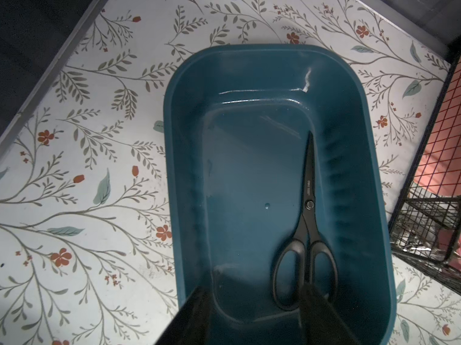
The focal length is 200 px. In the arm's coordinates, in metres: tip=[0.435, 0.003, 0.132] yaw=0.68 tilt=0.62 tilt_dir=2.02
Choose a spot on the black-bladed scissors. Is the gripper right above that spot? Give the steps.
Black-bladed scissors: at (306, 228)
Going straight down, the gripper lands at: (234, 248)
Error right in the image ≈ 0.076 m
Error up in the image ≈ 0.018 m
Image right, in the arm's axes = (cos(yaw), sin(yaw)) = (cos(0.68), sin(0.68)) = (0.778, 0.629)
Image up, in the arm's axes = (-sin(yaw), cos(yaw)) = (-0.629, 0.778)
Move = error right · image right + error up · image up = 0.076 · (0.778, 0.629) + 0.018 · (-0.629, 0.778) = (0.048, 0.062) m
New position = tip + move = (0.435, 0.003) + (0.048, 0.062) = (0.483, 0.065) m
Distance to move = √(0.048² + 0.062²) = 0.078 m
Lined up (within 0.02 m)? 0.078 ≥ 0.02, so no
